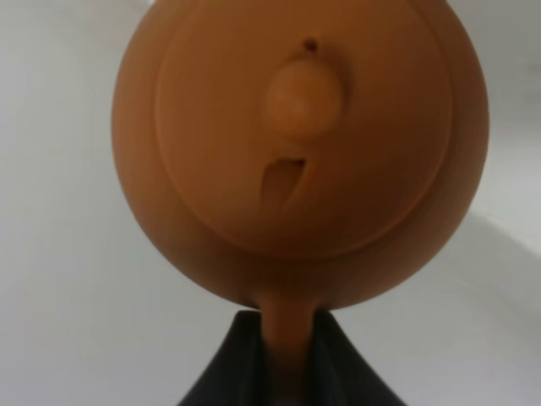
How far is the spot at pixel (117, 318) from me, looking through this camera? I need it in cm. 37.2 cm.
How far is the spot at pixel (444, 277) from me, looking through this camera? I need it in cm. 34.6 cm.
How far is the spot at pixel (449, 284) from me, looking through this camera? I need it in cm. 34.5 cm.
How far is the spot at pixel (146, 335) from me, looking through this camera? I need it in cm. 37.2 cm.
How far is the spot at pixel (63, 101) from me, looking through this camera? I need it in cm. 36.2 cm.
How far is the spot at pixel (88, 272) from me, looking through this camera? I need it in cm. 36.9 cm.
